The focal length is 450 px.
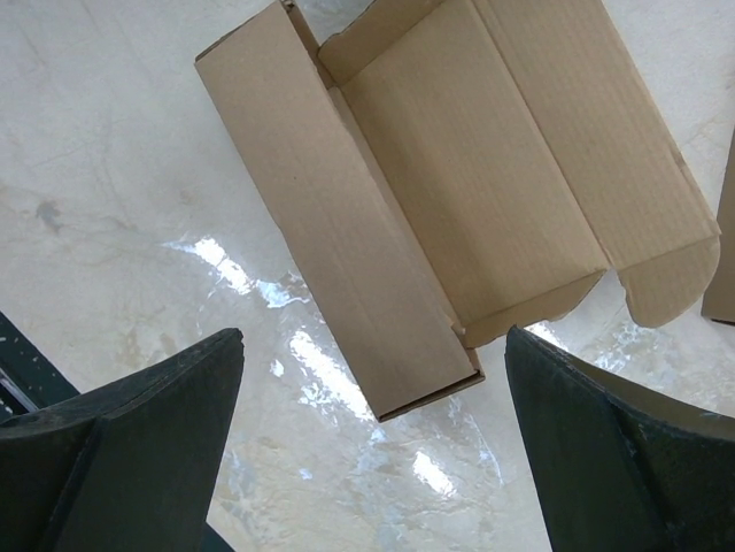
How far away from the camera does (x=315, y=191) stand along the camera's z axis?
0.189 meters

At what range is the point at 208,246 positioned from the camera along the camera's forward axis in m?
0.291

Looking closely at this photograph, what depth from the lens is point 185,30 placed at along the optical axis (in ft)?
0.949

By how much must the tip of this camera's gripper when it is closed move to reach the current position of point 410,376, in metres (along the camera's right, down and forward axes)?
(0.016, 0.021, 0.040)

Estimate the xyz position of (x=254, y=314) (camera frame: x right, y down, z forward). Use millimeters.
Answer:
(-79, 20, 291)

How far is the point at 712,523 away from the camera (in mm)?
61

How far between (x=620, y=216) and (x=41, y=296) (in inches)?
13.95

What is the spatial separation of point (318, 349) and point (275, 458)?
7.7 centimetres

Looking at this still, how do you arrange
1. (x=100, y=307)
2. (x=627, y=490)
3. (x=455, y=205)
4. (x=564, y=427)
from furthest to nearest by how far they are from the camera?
(x=100, y=307)
(x=455, y=205)
(x=564, y=427)
(x=627, y=490)

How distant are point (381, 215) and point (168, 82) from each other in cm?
20.2

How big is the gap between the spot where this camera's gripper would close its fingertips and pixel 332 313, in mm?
48

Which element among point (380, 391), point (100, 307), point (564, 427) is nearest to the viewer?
point (564, 427)

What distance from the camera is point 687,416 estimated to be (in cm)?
7.5

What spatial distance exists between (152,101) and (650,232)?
0.302 m

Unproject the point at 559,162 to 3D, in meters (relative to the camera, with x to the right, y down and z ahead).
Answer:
(0.093, -0.061, 0.229)

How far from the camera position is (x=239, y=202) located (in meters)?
0.290

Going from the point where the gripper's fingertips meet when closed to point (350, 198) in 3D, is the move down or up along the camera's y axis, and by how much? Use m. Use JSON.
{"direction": "up", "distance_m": 0.053}

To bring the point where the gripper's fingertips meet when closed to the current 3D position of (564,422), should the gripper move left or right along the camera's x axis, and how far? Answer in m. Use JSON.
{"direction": "right", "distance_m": 0.044}

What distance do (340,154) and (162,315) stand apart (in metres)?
0.182

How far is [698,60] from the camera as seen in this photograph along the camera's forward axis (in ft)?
0.892

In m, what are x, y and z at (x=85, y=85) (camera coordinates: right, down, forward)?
(-0.192, -0.130, 0.294)

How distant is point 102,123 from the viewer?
0.294 metres

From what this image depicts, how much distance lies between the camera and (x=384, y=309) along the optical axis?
18.9 cm

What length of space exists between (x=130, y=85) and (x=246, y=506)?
28.5cm

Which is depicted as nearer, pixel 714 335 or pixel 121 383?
pixel 121 383

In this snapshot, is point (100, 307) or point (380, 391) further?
point (100, 307)

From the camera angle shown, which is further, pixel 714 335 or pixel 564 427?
pixel 714 335
